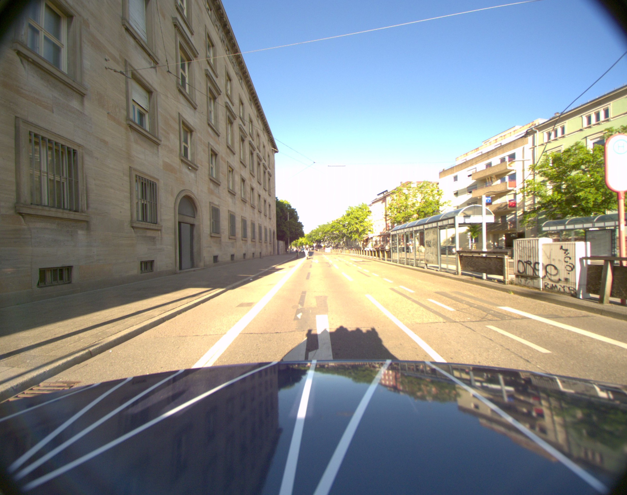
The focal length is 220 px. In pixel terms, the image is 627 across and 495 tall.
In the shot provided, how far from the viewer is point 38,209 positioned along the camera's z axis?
6.16 meters

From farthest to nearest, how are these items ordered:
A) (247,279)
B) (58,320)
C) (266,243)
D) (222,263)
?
(266,243), (222,263), (247,279), (58,320)

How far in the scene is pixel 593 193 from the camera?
60.3 feet

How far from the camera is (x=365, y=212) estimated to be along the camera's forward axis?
64.1 m

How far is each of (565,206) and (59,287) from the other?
114 feet

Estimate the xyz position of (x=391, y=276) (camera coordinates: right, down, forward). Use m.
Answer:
(3.96, 1.38, 11.35)

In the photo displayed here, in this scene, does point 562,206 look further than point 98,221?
Yes

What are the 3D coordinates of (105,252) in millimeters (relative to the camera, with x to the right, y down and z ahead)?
(-7401, 100, 7793)

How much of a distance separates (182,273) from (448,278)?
1316 cm

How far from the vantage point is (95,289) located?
24.2 ft

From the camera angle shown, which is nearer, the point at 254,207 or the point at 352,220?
the point at 254,207

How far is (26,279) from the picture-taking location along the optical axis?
5676 millimetres

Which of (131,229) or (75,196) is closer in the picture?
(75,196)

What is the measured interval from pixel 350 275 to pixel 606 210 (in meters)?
25.3

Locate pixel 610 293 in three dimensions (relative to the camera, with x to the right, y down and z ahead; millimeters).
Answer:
(6224, 922, 4635)

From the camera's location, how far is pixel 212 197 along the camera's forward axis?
15.9 meters

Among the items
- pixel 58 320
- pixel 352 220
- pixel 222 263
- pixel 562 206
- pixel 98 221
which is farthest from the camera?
pixel 352 220

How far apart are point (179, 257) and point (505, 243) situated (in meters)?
40.2

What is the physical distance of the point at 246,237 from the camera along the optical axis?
76.1 feet

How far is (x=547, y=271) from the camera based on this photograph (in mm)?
5871

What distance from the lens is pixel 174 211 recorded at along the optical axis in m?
11.5

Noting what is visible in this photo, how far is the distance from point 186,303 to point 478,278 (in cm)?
1123

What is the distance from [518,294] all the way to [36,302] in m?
13.2
